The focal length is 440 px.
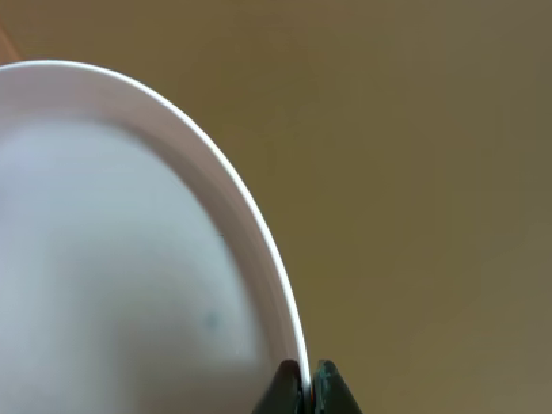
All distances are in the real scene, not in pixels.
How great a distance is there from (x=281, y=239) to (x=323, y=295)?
3.70 inches

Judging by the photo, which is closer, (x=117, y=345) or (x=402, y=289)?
(x=117, y=345)

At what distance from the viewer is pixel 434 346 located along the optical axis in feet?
1.775

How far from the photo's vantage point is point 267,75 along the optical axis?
46.6 centimetres

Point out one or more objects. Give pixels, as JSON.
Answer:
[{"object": "plate", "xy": [53, 274]}]

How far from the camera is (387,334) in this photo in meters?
0.560

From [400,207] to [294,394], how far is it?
430mm

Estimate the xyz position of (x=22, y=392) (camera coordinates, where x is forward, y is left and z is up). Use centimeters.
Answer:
(14.2, 7.9, -5.9)

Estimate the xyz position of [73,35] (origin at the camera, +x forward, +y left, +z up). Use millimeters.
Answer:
(510, 224, 191)

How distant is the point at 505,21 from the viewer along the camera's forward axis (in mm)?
378

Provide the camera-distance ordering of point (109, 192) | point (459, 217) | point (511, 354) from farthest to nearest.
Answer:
1. point (511, 354)
2. point (459, 217)
3. point (109, 192)

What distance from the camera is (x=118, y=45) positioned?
501 millimetres

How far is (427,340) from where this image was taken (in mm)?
541

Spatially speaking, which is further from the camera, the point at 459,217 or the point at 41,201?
the point at 459,217

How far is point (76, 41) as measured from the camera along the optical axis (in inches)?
20.15

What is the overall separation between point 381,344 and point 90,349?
498 millimetres

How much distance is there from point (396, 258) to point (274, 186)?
6.56 inches

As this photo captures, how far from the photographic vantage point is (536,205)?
431mm
